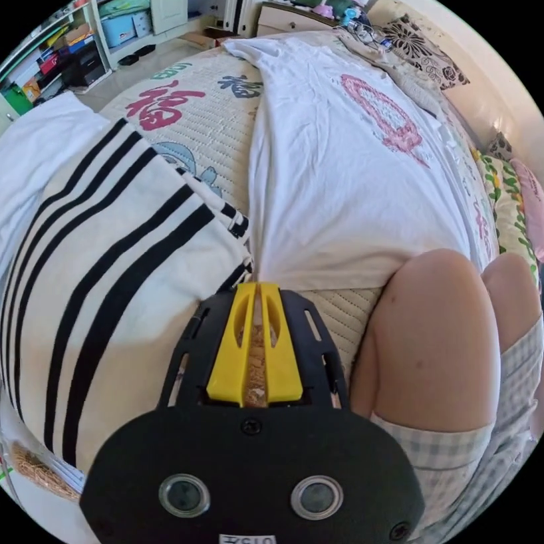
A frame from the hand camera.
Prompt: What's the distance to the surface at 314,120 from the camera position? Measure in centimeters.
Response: 21.6 cm or so.

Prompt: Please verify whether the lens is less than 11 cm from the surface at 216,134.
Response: no

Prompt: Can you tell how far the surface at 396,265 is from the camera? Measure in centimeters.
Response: The depth is 22.0 cm.

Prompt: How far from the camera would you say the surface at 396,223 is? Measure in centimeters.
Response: It's roughly 23.1 cm from the lens.

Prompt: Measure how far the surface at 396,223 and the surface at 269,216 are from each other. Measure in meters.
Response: 0.187 m or so.

